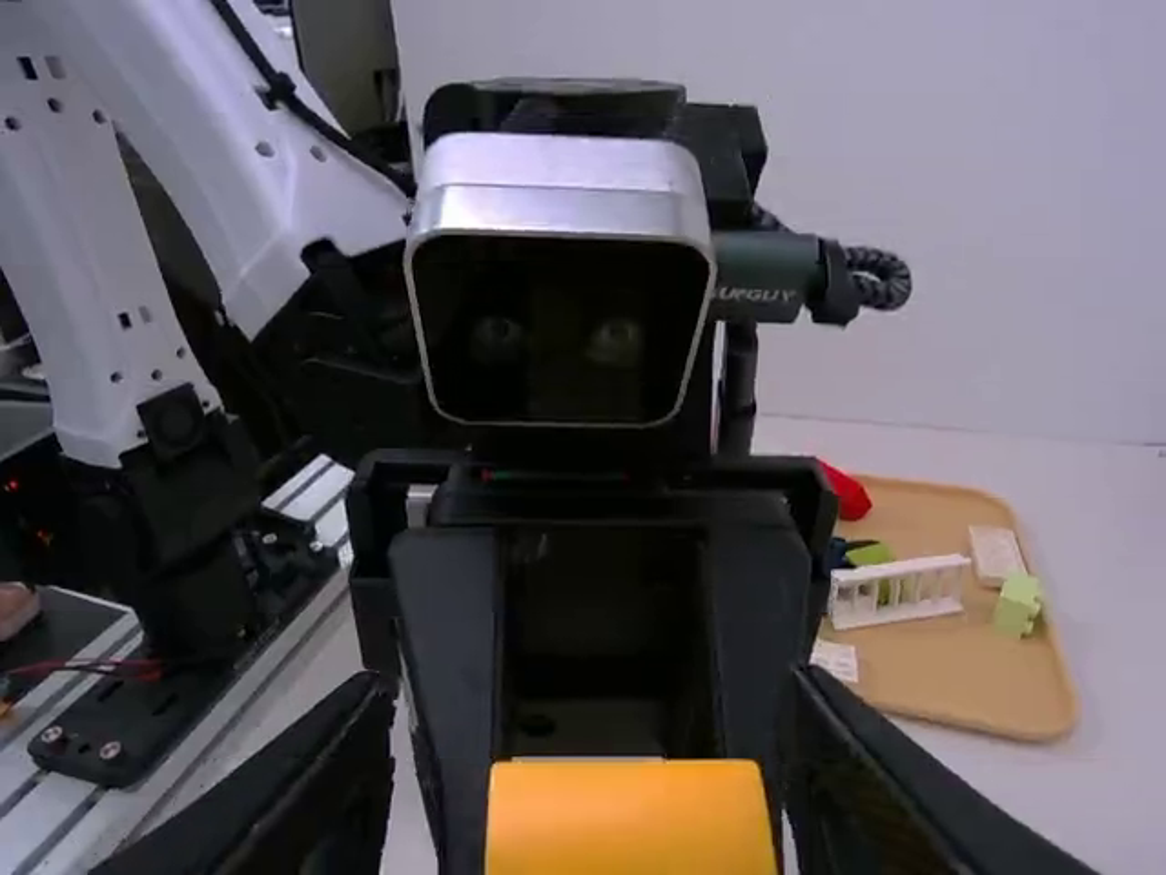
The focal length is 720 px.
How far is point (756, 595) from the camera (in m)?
0.124
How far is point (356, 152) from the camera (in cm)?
25.4
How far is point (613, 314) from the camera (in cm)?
10.6
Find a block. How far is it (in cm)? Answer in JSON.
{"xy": [633, 823], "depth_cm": 7.8}
